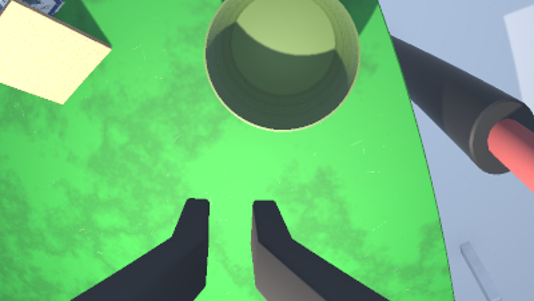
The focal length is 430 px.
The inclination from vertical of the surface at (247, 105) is 6°.
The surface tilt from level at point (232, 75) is 77°.
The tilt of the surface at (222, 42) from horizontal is 79°.
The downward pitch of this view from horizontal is 69°.
